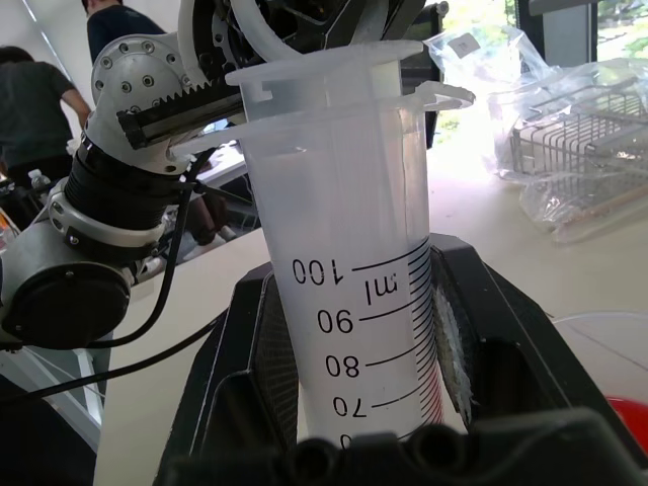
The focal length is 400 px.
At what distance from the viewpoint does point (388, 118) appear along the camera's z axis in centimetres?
6.6

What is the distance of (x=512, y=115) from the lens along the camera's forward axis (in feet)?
1.646

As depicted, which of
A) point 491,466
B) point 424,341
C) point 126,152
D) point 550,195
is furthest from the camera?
point 550,195

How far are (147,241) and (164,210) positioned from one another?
0.073ft

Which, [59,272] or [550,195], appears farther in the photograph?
[550,195]

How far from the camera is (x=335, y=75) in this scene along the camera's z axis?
0.216 feet

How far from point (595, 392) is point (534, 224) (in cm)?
44.4

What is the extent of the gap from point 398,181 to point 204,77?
0.318 feet

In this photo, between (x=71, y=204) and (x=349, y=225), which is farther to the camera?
(x=71, y=204)

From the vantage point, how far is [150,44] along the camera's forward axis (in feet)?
0.640

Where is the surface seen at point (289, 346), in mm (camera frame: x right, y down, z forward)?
(-6, 22, 84)

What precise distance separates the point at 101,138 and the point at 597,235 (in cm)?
46.2

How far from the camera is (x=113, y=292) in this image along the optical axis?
245 mm

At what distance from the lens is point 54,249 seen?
0.743 feet

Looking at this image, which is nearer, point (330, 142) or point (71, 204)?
point (330, 142)

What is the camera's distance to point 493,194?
0.544m

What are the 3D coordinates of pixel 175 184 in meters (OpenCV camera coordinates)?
(-0.084, -0.035, 0.237)

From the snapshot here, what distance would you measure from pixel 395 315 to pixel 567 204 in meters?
0.417

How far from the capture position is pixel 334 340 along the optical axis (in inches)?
3.03

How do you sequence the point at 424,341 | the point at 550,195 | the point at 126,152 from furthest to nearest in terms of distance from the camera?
1. the point at 550,195
2. the point at 126,152
3. the point at 424,341

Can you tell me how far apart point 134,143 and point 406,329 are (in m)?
0.090

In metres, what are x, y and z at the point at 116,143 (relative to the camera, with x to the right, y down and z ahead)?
(-0.103, -0.052, 0.204)

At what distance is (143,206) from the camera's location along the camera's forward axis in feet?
0.761
